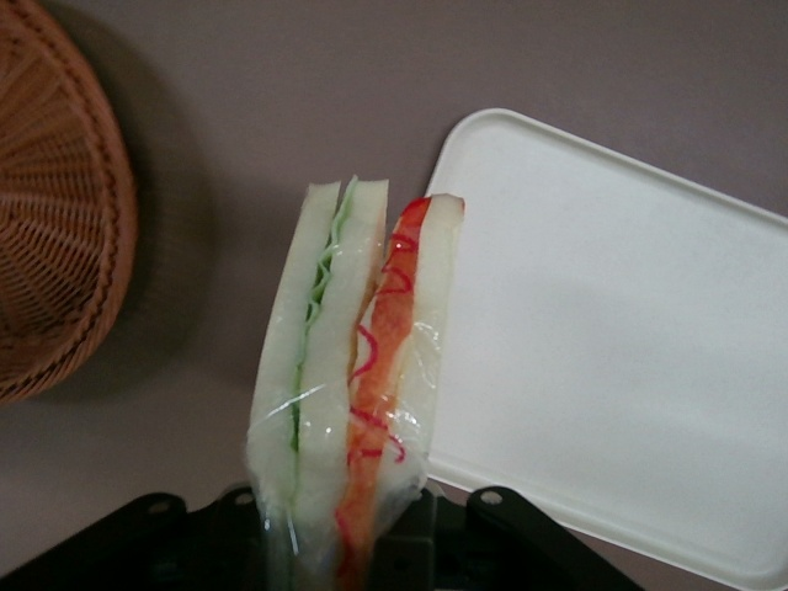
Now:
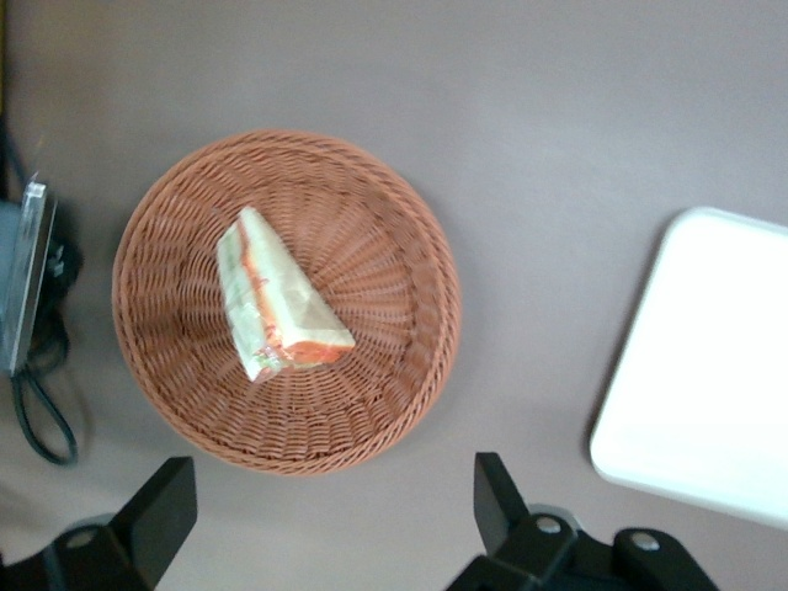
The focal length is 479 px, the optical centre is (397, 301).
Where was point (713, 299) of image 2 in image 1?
[505, 237]
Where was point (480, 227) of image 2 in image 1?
[206, 114]
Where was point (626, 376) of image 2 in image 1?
hidden
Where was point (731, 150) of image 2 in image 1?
[535, 31]
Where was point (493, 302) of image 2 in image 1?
[225, 216]
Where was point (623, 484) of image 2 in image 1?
hidden
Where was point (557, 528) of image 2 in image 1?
on the gripper
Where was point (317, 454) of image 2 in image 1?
out of view
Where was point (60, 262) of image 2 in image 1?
out of view
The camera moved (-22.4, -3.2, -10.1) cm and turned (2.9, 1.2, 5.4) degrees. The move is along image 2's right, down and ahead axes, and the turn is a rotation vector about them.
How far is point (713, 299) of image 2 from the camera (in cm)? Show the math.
Same point in image 1: (505, 237)
Lens distortion: small
With the camera's turn undone = (505, 237) rotated by (-2.9, -1.2, -5.4) degrees = (489, 252)
Parallax in x = 489 - 713 = -224 px
Pixels from centre = 489 - 397 = 92 px
Depth = (focal length * move right - pixels from centre * move ahead) / parallax = (479 * (-22.4) - 92 * (-10.1)) / (-224) = (-10729.6 - (-929.2)) / (-224) = -9800.4 / (-224) = 43.8 cm
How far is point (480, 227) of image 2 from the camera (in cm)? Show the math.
Same point in image 1: (206, 114)
Lens distortion: small
With the camera's turn undone = (206, 114) rotated by (-2.9, -1.2, -5.4) degrees = (182, 159)
Parallax in x = 182 - 480 = -298 px
Pixels from centre = 182 - 397 = -215 px
Depth = (focal length * move right - pixels from centre * move ahead) / parallax = (479 * (-22.4) - (-215) * (-10.1)) / (-298) = (-10729.6 - 2171.5) / (-298) = -12901.1 / (-298) = 43.3 cm
